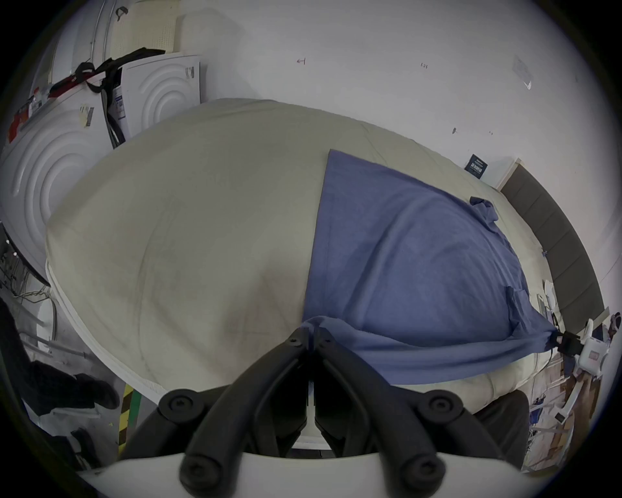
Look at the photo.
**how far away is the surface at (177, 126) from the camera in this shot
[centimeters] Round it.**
42

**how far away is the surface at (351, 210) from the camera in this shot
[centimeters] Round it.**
29

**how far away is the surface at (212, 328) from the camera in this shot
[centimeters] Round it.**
15

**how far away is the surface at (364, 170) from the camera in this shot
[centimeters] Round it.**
38

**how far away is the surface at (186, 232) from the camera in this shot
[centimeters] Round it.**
21

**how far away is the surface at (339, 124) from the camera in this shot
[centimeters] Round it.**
62

